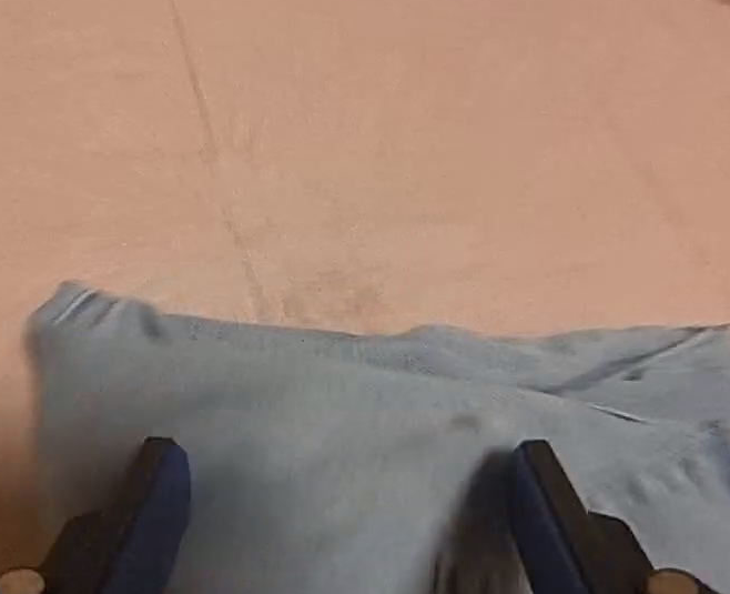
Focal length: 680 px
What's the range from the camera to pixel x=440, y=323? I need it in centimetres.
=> 20.2cm
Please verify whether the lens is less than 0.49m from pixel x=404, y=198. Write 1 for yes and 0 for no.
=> 1
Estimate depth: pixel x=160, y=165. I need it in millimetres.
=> 191mm
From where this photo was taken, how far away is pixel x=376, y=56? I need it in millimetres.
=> 260mm
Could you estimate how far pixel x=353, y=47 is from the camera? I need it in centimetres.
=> 25.7cm
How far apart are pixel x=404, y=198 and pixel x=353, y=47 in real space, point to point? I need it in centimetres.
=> 7.6cm
